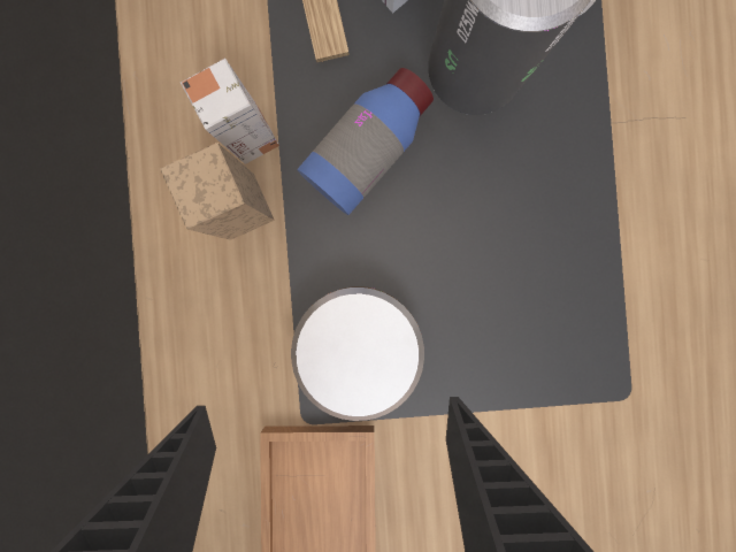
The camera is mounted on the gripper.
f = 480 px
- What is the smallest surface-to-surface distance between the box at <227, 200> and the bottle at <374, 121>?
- 3.0 cm
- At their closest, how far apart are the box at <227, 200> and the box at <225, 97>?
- 0.8 cm
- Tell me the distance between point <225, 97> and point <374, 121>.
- 8.7 cm
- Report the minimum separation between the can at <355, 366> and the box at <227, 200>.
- 6.4 cm
